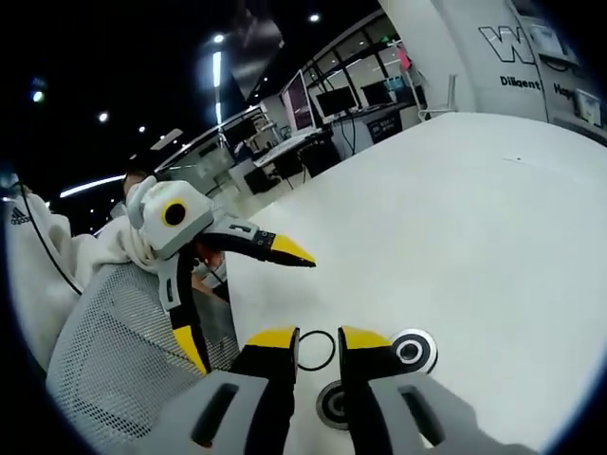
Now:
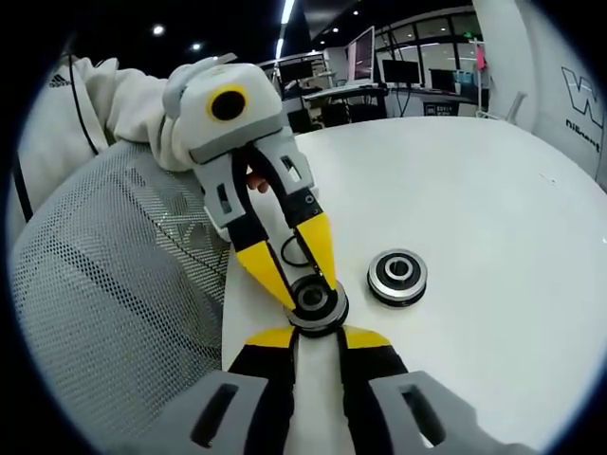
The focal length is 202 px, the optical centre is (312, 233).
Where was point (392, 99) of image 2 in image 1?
[337, 132]
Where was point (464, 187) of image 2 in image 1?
[442, 219]
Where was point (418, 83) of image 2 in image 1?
[355, 106]
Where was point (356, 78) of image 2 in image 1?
[298, 127]
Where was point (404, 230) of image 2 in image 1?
[401, 299]
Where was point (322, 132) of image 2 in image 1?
[285, 199]
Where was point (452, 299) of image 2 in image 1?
[464, 348]
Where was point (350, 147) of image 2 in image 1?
[317, 212]
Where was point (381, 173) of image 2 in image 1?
[358, 238]
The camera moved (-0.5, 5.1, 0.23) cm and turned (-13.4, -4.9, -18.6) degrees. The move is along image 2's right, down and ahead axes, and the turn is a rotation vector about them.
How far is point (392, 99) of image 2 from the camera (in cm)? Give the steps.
In image 1: (337, 132)
Lens distortion: too large to triangulate
Estimated depth ~ 167.3 cm
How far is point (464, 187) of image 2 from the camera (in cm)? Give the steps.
In image 1: (442, 219)
Lens distortion: too large to triangulate
Estimated depth ~ 20.2 cm
